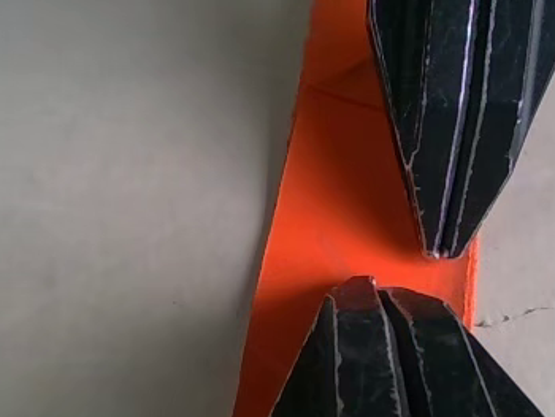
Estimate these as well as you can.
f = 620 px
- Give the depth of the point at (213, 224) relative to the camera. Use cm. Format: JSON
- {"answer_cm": 11.3}
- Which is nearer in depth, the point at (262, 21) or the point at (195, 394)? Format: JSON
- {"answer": "point at (195, 394)"}
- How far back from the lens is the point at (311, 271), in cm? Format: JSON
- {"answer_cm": 10.8}
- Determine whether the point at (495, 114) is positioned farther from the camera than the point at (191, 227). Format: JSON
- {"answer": false}
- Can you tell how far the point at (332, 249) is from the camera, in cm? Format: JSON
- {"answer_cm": 11.0}
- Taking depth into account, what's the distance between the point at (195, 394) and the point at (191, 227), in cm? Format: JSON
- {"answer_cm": 2.9}
